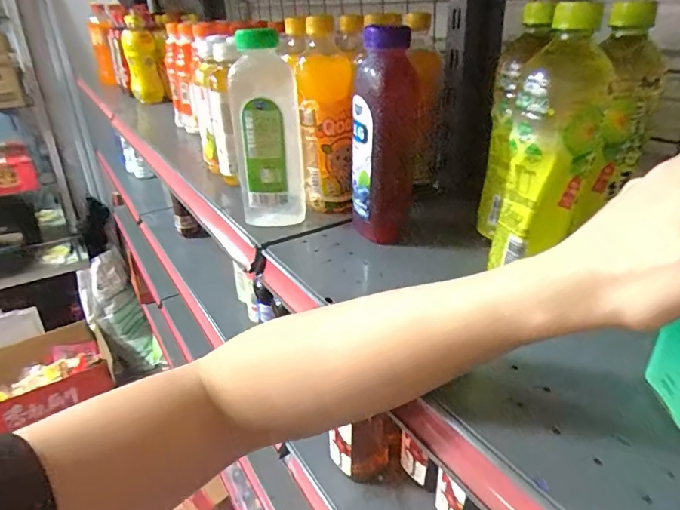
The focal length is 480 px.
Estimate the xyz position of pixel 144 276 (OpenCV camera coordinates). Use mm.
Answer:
(-875, 96, 2132)

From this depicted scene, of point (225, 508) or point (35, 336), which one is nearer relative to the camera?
point (225, 508)

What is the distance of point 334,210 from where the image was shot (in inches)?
22.01

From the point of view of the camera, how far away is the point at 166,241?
122.5 centimetres

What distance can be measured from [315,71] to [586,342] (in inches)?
15.36

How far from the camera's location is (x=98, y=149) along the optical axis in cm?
191.4

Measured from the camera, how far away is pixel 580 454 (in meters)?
0.260

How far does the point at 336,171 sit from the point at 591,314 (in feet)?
1.168

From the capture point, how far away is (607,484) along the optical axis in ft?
0.831

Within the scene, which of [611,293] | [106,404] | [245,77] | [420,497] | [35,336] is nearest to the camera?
[611,293]

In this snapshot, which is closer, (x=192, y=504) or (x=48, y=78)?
(x=192, y=504)

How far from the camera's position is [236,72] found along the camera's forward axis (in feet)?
1.563

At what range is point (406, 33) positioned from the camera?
0.419 m

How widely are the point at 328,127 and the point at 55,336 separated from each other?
2.047 metres

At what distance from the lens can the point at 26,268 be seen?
1927 mm

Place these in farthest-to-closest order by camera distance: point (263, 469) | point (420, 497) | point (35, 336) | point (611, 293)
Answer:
point (35, 336) > point (263, 469) > point (420, 497) > point (611, 293)

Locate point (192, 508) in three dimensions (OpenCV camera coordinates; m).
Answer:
(-0.452, 0.776, 1.455)

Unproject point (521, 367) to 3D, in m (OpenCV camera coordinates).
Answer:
(0.122, 0.076, 0.321)

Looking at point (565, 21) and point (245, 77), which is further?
point (245, 77)

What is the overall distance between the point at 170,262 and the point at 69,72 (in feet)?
2.870

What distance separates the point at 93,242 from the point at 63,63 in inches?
31.29

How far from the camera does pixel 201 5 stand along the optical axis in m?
1.287

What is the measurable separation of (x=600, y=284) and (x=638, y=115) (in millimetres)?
207
